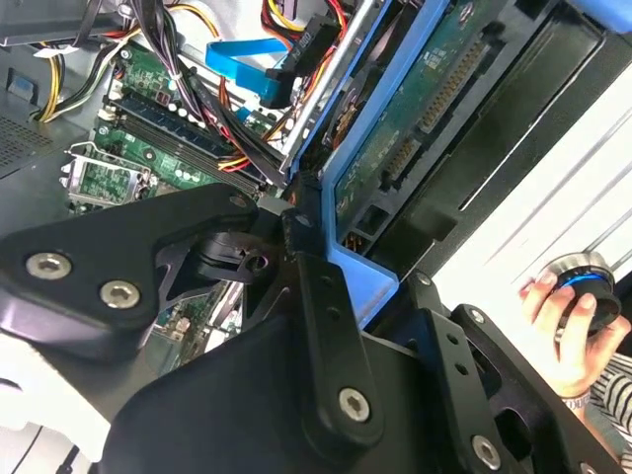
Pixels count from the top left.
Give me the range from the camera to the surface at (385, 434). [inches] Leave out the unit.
3
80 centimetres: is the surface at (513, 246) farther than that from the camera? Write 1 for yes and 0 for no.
0
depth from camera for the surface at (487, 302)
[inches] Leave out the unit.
18
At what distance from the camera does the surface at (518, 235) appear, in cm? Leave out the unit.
40
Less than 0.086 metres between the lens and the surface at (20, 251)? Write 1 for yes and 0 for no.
1
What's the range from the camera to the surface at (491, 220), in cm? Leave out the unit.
40
